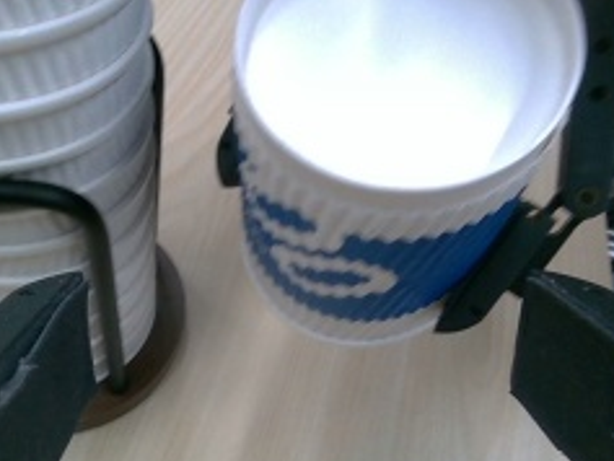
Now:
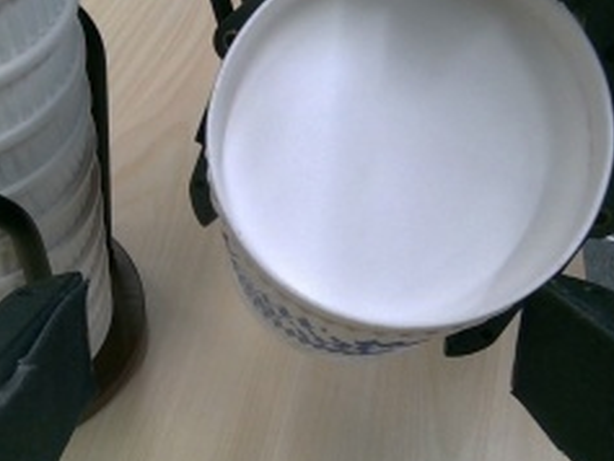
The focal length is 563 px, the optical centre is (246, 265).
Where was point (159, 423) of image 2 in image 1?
[196, 417]
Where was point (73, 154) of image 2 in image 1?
[137, 159]
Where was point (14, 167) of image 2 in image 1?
[90, 167]
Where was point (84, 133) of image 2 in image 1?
[147, 141]
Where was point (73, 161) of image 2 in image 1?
[137, 166]
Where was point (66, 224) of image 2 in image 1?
[127, 221]
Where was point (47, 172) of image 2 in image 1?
[116, 174]
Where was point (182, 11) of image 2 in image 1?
[223, 31]
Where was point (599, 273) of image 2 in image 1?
out of view
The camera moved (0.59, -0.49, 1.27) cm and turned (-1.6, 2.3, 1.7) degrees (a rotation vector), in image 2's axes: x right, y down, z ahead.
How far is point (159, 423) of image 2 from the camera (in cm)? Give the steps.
Match in image 1: (196, 417)
Lens distortion: small
Corrected for the turn = (196, 417) rotated by (1.6, -2.3, -1.7) degrees = (178, 403)
Shift in y = 403 − 423 = -20 px
Pixels from centre = 403 − 265 = 138 px
Depth = (focal length × move down − pixels from centre × move ahead) ÷ shift = (563 × (-0.49) − 138 × 1.27) ÷ (-20) = (-275.87 − 175.26) ÷ (-20) = -451.13 ÷ (-20) = 22.6 cm
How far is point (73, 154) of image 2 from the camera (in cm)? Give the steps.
Match in image 1: (137, 159)
Lens distortion: small
Corrected for the turn = (137, 159) rotated by (1.6, -2.3, -1.7) degrees = (109, 145)
Shift in x = 109 − 73 = 36 px
Pixels from centre = 109 − 246 = -137 px
Depth = (focal length × move right − pixels from centre × move ahead) ÷ shift = (563 × 0.59 − (-137) × 1.27) ÷ 36 = (332.17 − (-173.99)) ÷ 36 = 506.16 ÷ 36 = 14.1 cm
